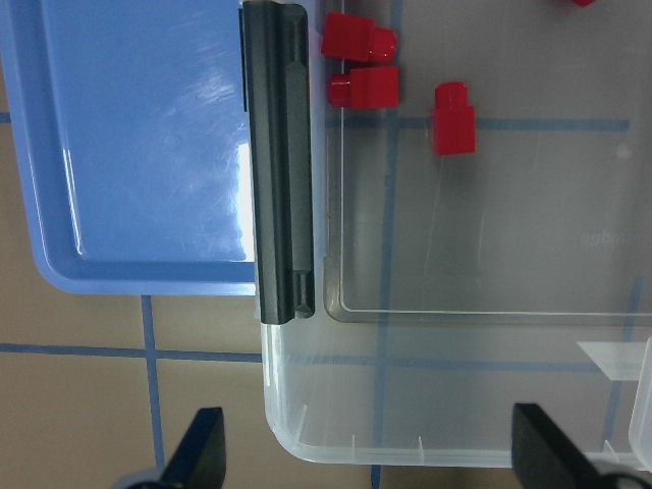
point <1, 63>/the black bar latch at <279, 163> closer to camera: The black bar latch at <279, 163>
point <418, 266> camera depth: 449 millimeters
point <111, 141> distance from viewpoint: 432 millimeters
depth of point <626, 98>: 401 millimeters
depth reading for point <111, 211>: 450 millimeters
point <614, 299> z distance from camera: 448 millimeters
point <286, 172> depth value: 262 millimeters
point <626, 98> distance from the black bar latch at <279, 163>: 324 millimeters
